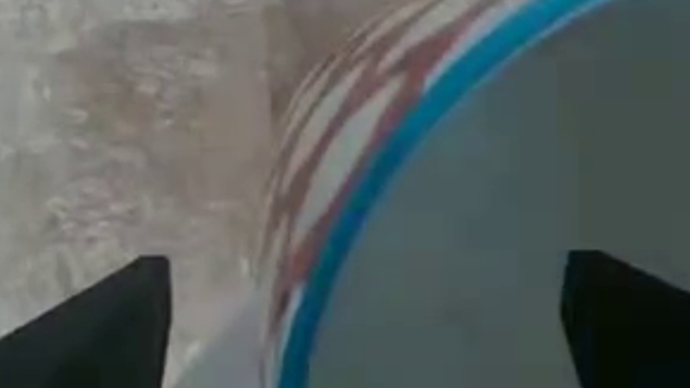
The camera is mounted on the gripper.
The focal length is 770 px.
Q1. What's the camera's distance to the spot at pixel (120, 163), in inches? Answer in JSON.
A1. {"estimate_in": 6.0}

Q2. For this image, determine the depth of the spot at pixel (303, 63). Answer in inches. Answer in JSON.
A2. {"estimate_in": 6.0}

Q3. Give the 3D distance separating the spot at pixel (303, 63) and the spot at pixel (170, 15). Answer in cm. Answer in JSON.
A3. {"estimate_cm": 2.8}

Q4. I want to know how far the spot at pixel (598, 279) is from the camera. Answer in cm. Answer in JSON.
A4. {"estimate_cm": 10.0}

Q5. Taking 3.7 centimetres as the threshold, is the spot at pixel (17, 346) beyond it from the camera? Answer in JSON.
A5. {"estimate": true}

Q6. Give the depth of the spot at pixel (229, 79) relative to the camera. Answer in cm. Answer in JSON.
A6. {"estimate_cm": 15.2}

